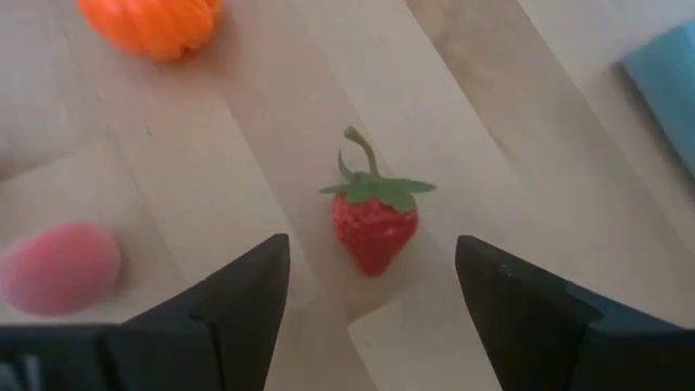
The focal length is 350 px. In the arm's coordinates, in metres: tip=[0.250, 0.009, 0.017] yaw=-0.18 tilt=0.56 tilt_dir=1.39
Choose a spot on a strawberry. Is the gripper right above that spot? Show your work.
Strawberry: at (375, 222)
Going straight down, the gripper lands at: (376, 254)
Error right in the image ≈ -0.001 m
Error up in the image ≈ 0.011 m
Image right, in the arm's axes = (cos(yaw), sin(yaw)) = (cos(-0.18), sin(-0.18)) = (0.984, -0.179)
Image up, in the arm's axes = (-sin(yaw), cos(yaw)) = (0.179, 0.984)
Move = error right × image right + error up × image up = -0.001 × (0.984, -0.179) + 0.011 × (0.179, 0.984) = (0.001, 0.011) m
Target = tip + move = (0.250, 0.009) + (0.001, 0.011) = (0.251, 0.020) m
Distance to move = √(0.001² + 0.011²) = 0.011 m
Lined up (within 0.02 m)? 0.011 < 0.02, so yes
